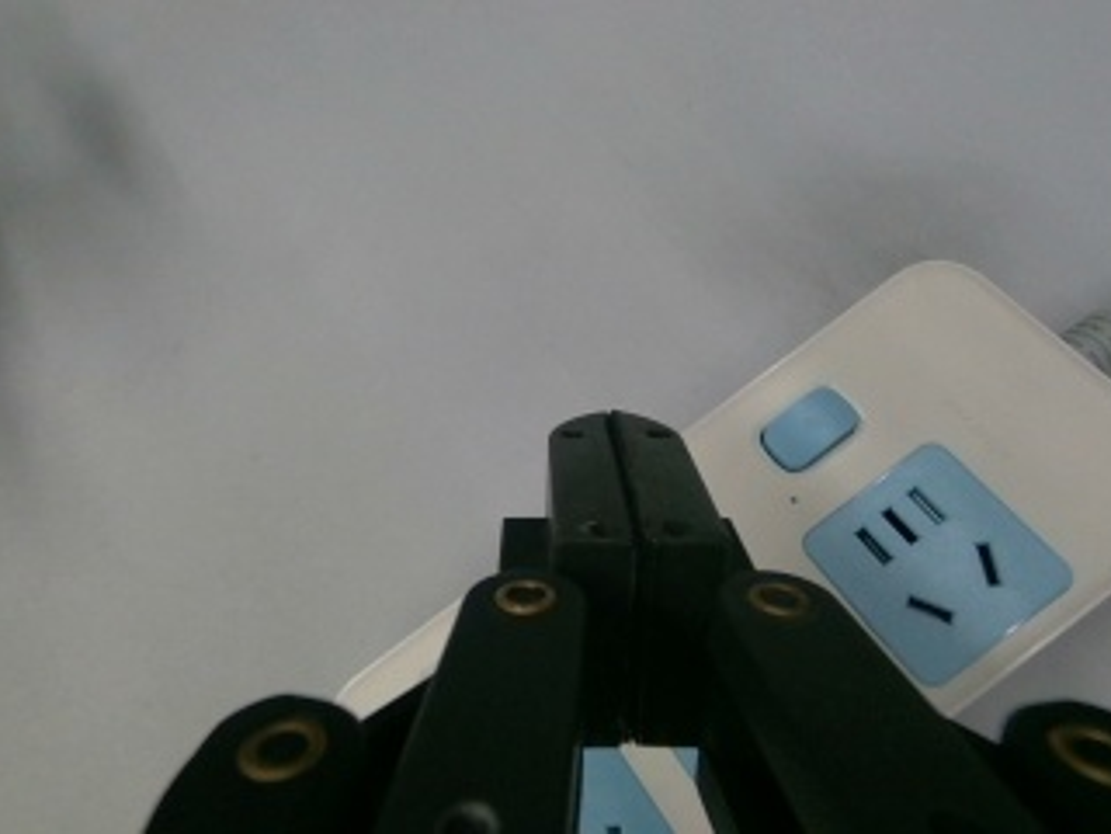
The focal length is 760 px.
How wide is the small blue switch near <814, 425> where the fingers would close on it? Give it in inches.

0.5 inches

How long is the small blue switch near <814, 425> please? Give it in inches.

0.7 inches

